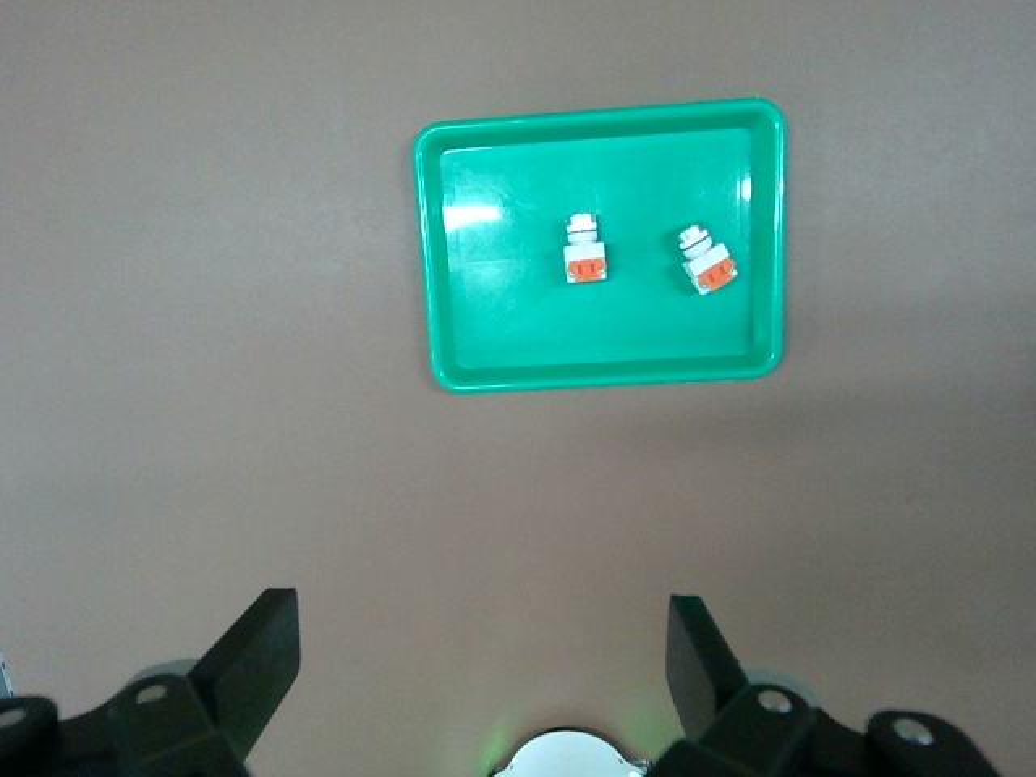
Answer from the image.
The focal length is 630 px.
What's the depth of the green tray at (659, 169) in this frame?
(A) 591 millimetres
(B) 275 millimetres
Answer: (A) 591 millimetres
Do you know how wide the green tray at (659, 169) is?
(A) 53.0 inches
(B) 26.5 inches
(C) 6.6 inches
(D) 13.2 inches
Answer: (D) 13.2 inches
